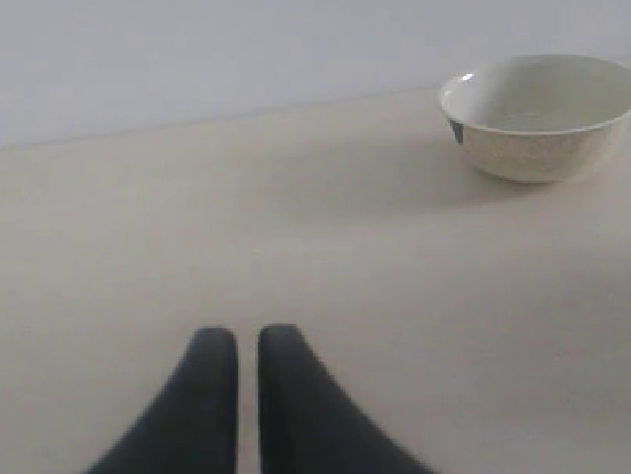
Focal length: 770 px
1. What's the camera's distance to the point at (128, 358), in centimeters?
43.0 centimeters
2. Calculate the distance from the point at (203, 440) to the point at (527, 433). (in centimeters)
30.3 centimeters
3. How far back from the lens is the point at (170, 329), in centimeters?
44.5 centimeters
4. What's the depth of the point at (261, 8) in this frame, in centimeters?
65.0 centimeters
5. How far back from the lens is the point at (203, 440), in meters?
0.082 meters
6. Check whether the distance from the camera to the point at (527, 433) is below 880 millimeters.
yes
